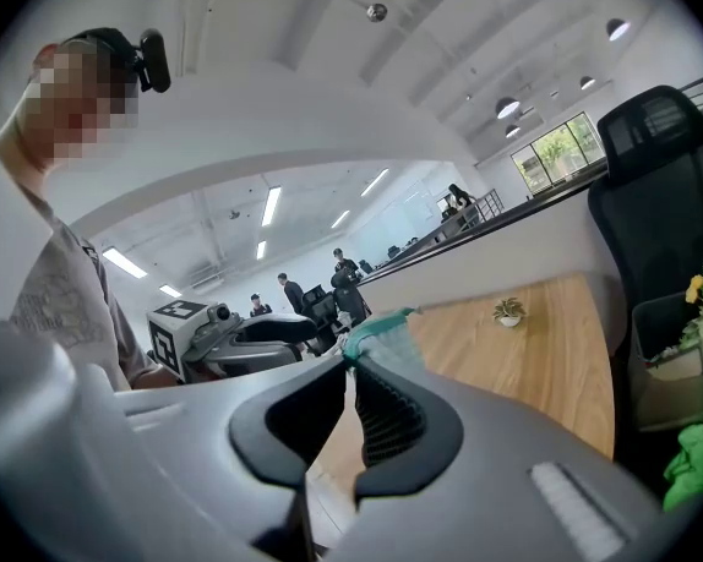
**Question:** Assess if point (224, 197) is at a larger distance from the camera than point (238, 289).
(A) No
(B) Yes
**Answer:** A

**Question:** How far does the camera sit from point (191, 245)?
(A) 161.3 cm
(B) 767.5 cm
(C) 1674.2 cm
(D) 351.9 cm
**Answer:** D

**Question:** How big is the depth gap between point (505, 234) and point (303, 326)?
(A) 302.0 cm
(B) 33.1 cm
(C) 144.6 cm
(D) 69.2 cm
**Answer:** B

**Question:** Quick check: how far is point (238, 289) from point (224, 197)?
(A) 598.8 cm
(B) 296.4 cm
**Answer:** B

